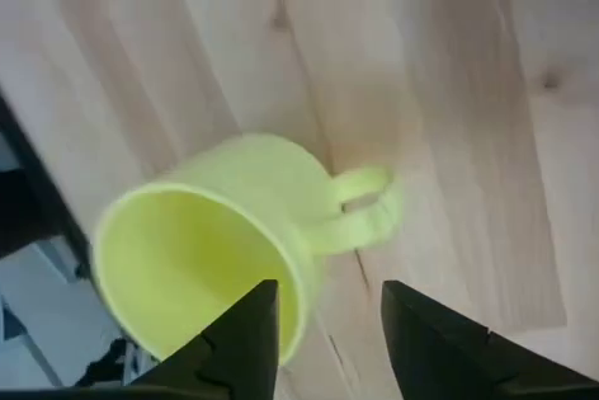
Tell me how far the end effector's fingertips are from the handle located at x=361, y=227. [mm]
Estimated at 33 mm.

Quick one: fingertip distance to the yellow mug located at x=234, y=224, in mm?
105 mm, roughly.

